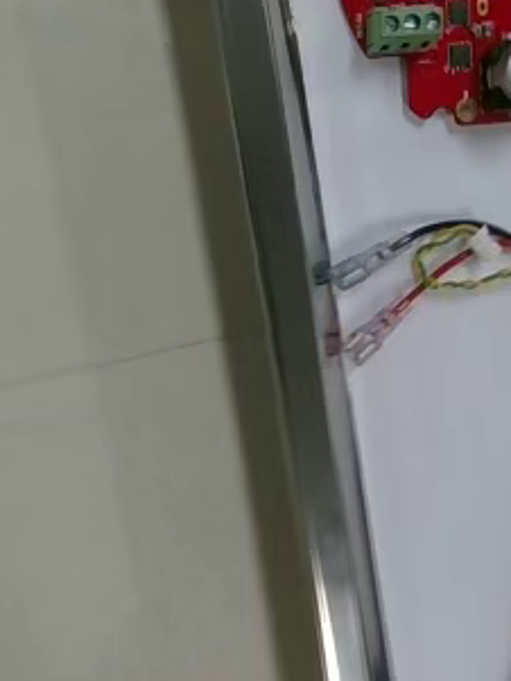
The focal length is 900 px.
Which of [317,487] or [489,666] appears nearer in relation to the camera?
[317,487]

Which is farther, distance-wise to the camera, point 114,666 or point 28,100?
point 114,666

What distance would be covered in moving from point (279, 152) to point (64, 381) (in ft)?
0.253

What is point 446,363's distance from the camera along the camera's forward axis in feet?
0.833

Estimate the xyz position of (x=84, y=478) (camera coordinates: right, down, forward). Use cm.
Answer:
(-4.4, 3.6, 22.9)

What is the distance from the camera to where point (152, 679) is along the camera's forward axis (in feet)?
0.800

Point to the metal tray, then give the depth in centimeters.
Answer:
[256, 200], 20.9 centimeters

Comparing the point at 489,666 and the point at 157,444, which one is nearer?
the point at 157,444

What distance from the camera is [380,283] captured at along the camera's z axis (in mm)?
244

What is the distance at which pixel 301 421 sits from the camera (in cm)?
22.1

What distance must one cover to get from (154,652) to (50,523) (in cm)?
4.8

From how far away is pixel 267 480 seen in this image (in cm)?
24.4

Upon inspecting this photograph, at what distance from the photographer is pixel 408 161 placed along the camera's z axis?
0.787 ft

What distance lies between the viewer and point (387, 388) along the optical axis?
251mm

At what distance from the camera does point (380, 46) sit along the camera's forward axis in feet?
0.752

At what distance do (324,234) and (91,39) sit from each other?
7.7 cm

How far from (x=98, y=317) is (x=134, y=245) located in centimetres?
2.0

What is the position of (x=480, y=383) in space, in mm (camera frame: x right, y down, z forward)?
(63, 12, 258)
